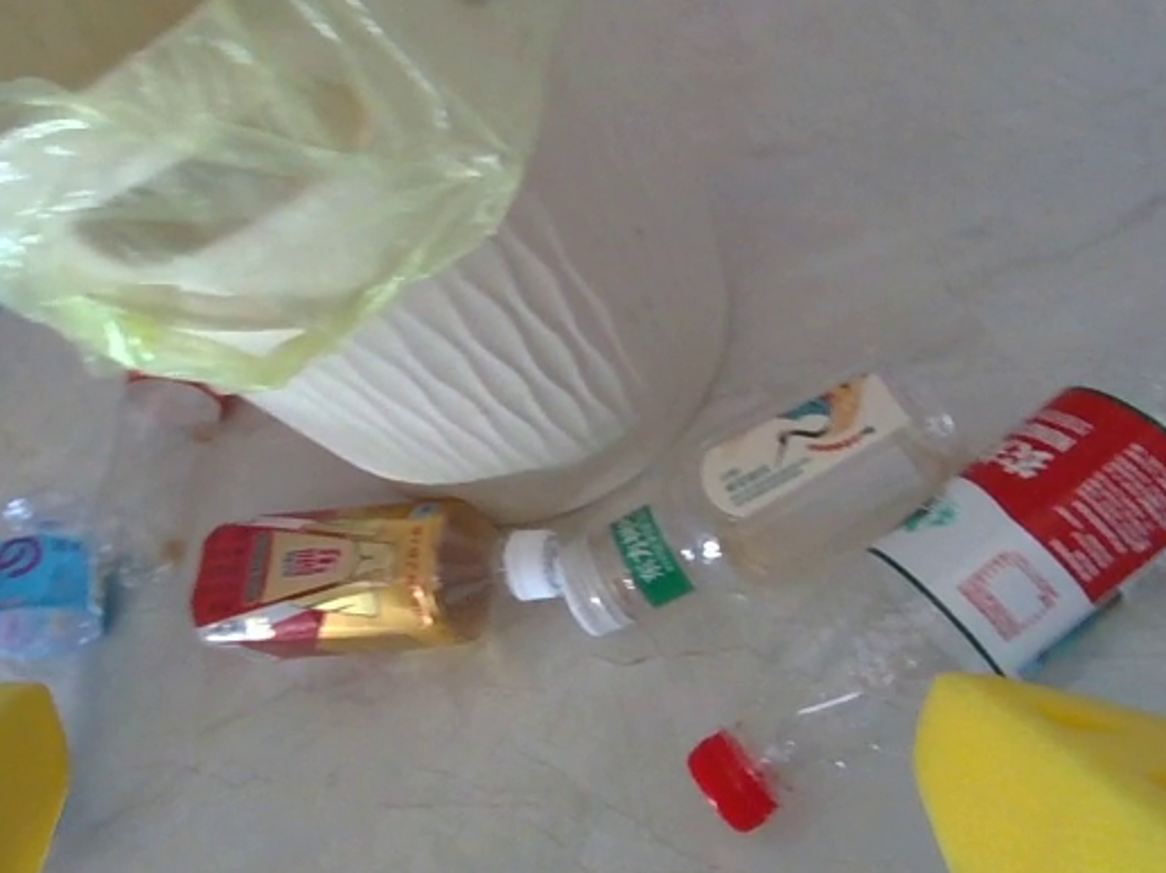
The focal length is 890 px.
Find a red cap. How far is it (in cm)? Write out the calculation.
Location: (725, 772)
Opposite edges: (710, 800), (755, 762)
Apparent span = √((755 - 710)² + (800 - 762)²) = 59 px
True span ≈ 2.0 cm
Depth = focal length · true span / apparent span = 890 · 2.0 / 59 = 30.2 cm
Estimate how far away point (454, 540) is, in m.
0.393
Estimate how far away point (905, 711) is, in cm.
32.6
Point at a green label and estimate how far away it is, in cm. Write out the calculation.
Location: (655, 569)
Opposite edges: (627, 517), (671, 598)
Apparent span = √((671 - 627)² + (598 - 517)²) = 92 px
True span ≈ 3.6 cm
Depth = focal length · true span / apparent span = 890 · 3.6 / 92 = 34.8 cm
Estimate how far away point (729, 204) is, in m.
0.481
